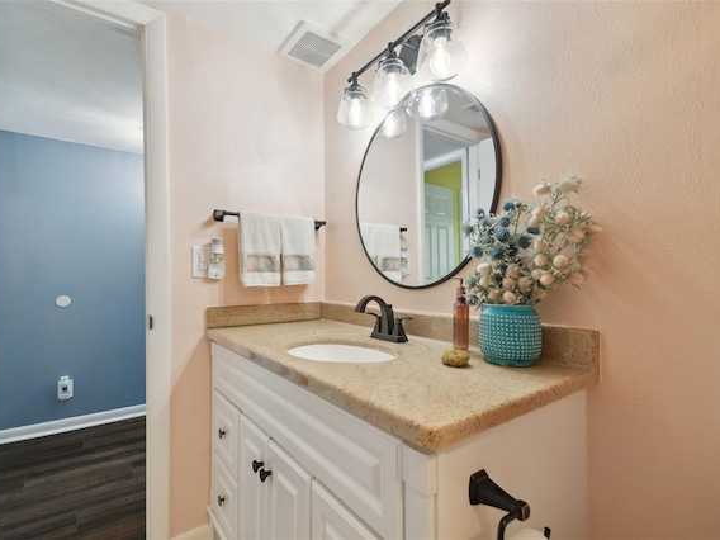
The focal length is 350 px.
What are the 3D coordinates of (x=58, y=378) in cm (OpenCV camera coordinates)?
(-208, 75, 247)

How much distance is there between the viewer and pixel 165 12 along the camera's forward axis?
4.60 feet

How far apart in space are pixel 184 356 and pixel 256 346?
1.73 ft

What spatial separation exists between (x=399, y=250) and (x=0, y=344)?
270 cm

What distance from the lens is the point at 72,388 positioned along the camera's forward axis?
2.50 m

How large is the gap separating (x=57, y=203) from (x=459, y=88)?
279cm

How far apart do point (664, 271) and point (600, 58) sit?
52 cm

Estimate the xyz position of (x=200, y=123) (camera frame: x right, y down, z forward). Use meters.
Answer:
(-0.66, -0.61, 1.46)

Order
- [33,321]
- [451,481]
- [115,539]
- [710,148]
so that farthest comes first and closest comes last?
1. [33,321]
2. [115,539]
3. [710,148]
4. [451,481]

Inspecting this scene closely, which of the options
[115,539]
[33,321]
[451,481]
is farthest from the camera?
[33,321]

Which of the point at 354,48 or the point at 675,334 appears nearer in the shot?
the point at 675,334

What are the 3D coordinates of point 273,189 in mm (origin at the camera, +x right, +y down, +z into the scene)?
(-402, -374, 1634)

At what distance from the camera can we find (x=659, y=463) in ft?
2.36

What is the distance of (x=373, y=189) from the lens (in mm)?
1503

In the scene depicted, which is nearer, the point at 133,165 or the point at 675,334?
the point at 675,334

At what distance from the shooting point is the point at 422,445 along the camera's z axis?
511 millimetres

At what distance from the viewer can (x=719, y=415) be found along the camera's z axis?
647 millimetres

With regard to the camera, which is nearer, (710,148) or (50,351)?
(710,148)

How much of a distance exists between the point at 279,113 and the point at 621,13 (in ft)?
4.37

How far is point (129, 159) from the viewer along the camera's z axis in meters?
2.74

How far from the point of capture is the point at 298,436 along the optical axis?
838 mm

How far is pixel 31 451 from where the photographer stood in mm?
2173

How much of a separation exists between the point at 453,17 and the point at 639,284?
101 cm
